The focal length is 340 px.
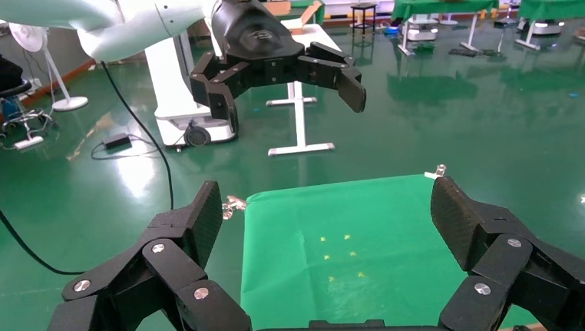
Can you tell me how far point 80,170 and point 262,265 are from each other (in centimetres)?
212.3

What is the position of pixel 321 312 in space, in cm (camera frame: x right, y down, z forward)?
(5.5, 28.0, 62.7)

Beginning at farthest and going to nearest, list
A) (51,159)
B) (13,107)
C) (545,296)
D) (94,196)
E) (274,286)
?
(13,107), (51,159), (94,196), (274,286), (545,296)

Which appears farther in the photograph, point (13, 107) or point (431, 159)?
point (13, 107)

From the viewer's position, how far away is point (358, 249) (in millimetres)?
756

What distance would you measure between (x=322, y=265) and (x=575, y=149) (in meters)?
2.274

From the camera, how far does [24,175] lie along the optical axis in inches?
91.23

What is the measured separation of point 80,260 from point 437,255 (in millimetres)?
1623

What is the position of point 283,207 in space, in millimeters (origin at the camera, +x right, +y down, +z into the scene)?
(-23, 113, 898)

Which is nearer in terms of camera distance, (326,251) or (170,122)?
(326,251)

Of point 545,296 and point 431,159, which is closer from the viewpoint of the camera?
point 545,296

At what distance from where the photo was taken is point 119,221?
185.4cm

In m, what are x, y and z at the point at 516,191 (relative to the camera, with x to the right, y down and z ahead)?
(1.231, 0.143, 1.782)

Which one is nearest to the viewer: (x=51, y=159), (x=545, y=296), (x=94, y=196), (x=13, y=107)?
(x=545, y=296)

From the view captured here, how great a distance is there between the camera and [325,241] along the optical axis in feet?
2.570

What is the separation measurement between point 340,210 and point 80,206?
1756mm

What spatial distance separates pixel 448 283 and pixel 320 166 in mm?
1500

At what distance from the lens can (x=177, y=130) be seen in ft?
8.286

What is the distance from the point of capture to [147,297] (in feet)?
0.319

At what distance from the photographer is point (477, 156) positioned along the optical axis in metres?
2.100

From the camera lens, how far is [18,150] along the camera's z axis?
262.6 cm

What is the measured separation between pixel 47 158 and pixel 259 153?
1571mm

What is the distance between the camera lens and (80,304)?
3.20 inches
